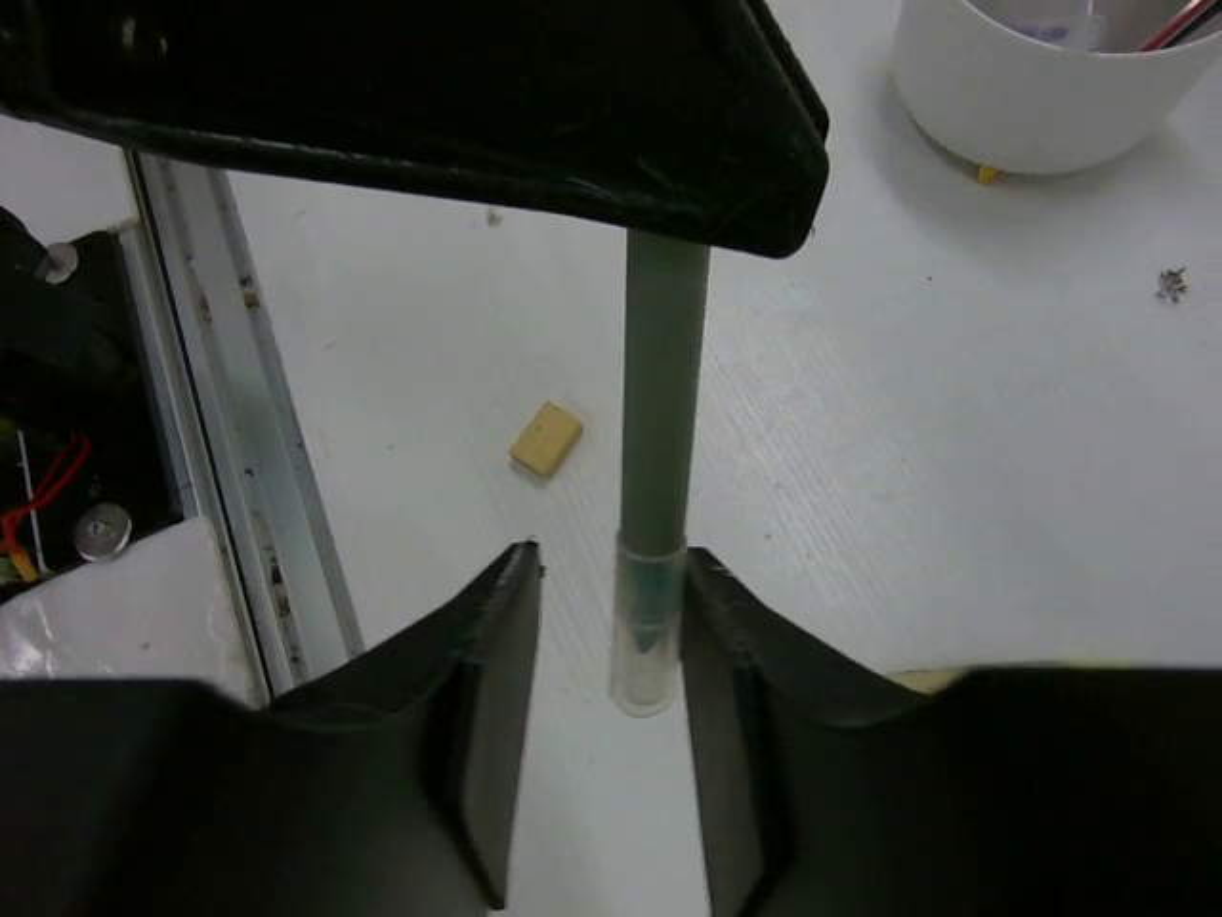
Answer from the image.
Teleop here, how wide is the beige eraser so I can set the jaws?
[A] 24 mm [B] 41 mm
A
